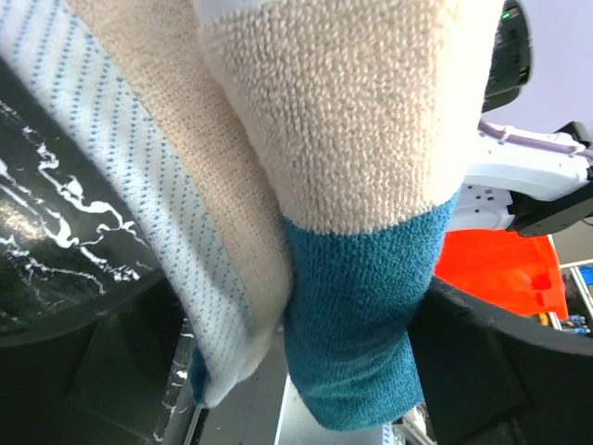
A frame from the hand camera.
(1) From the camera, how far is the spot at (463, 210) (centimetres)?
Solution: about 45 centimetres
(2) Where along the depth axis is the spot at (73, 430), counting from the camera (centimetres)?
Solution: about 8 centimetres
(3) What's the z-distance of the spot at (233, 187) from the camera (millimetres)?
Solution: about 88 millimetres
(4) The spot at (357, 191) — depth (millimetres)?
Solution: about 81 millimetres
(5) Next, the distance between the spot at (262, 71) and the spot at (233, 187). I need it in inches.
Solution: about 1 inch
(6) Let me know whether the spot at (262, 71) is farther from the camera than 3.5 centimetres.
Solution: yep
